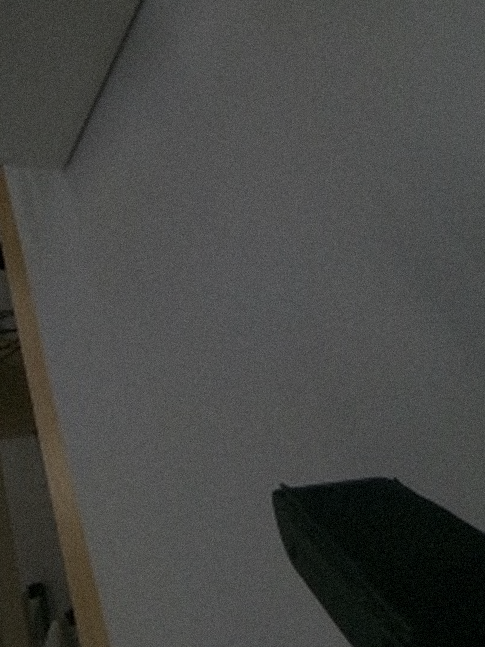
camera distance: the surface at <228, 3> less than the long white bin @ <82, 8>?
Yes.
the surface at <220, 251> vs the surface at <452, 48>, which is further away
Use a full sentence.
When the surface at <220, 251> and the surface at <452, 48> are compared by camera distance, the farther is the surface at <220, 251>.
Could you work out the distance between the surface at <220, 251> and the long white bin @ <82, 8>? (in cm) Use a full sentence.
The surface at <220, 251> and the long white bin @ <82, 8> sit about 20.5 cm from each other.
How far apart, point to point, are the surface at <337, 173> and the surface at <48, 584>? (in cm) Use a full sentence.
The surface at <48, 584> lies at a distance from the surface at <337, 173> of about 201.1 cm.
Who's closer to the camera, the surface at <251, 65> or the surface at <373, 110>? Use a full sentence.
Between the surface at <251, 65> and the surface at <373, 110>, the one more in the foreground is the surface at <373, 110>.
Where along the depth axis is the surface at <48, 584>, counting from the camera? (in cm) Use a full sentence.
Along the camera's viewing axis, the surface at <48, 584> is 184.0 cm out.
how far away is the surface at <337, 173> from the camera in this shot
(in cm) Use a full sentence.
The surface at <337, 173> lies at roughly 21.5 cm from the camera.
